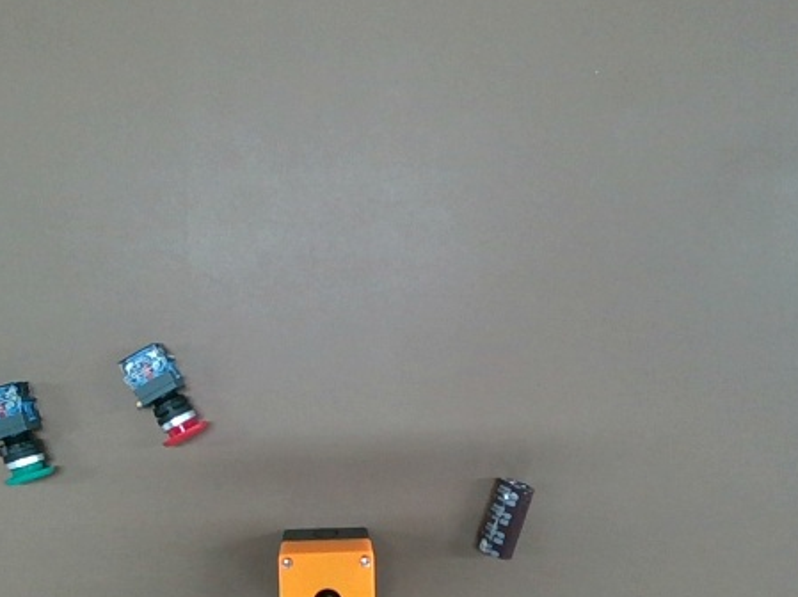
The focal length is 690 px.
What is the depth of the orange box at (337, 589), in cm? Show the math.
Physical size ≈ 7.1 cm
Edge pixels: (280, 591), (374, 588)
Size in the image = √((374 - 280)² + (591 - 588)²) = 94 px
Distance from the camera = focal length × physical size / size in the image = 690 × 7.1 / 94 = 52.1 cm
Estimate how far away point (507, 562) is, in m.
0.58
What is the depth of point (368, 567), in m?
0.52
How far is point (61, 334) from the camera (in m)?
0.56
